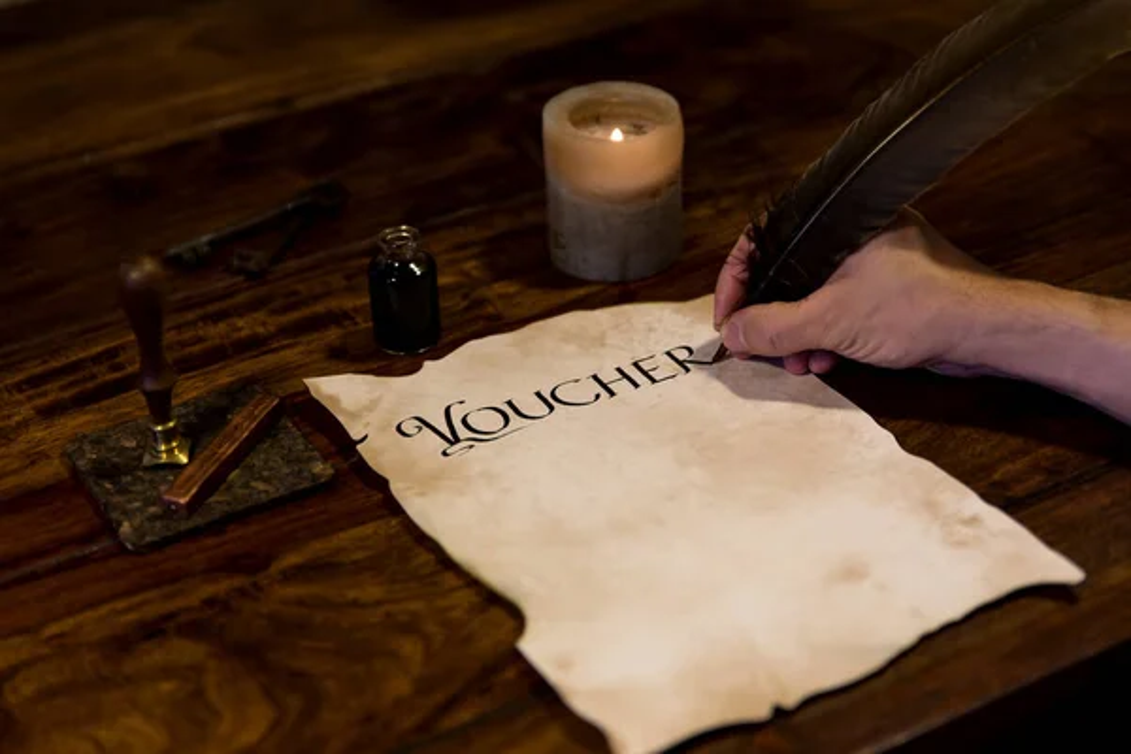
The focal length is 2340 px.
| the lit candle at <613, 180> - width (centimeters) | 6.3 |
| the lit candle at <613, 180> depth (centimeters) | 110.8 |
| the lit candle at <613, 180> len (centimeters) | 9.5 |
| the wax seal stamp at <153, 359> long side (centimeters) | 8.6 |
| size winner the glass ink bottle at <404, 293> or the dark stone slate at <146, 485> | dark stone slate |
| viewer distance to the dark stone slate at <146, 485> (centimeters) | 99.0 |
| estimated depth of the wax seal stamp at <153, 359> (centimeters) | 97.6 |
